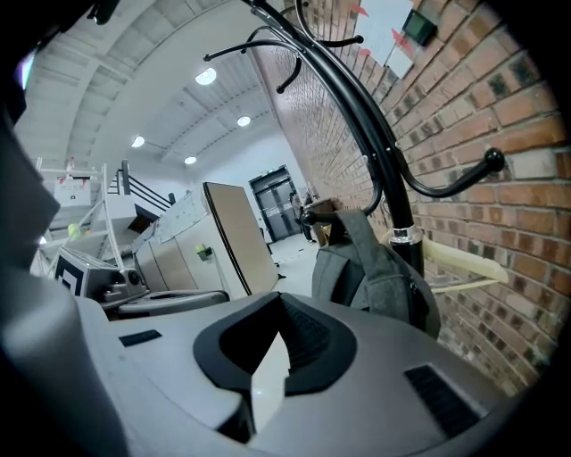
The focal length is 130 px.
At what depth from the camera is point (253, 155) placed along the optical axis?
15.096 ft

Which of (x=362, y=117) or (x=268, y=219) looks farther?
(x=268, y=219)

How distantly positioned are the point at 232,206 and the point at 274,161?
3481 mm

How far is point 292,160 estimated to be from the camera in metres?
4.44

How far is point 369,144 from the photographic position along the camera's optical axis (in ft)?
0.45

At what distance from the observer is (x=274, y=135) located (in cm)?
436.3

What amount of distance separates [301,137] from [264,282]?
2.64 metres

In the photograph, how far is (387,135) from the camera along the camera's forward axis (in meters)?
0.12

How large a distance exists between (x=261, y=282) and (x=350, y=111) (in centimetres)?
206.1

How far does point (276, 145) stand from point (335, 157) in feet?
13.25

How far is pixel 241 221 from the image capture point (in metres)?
1.94

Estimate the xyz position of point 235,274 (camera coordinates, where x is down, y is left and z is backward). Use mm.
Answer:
(561, 608, -1555)

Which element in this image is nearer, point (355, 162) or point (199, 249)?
point (355, 162)

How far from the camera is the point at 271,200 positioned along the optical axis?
4968 mm

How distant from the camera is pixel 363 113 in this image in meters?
0.13

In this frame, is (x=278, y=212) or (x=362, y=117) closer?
(x=362, y=117)

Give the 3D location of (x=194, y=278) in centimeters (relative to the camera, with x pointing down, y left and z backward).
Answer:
(72.2, 131.4, -169.9)
